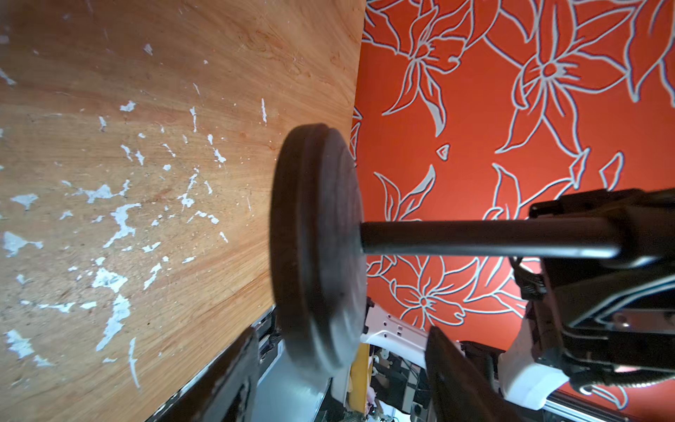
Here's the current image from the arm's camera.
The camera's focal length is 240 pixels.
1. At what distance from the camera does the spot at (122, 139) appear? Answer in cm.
around 17.3 centimetres
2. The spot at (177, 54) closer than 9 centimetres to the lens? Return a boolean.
false
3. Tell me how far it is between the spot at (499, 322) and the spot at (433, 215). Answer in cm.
around 34.1 centimetres
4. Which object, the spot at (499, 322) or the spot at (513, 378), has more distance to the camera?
the spot at (499, 322)
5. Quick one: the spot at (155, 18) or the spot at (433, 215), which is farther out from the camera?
the spot at (433, 215)
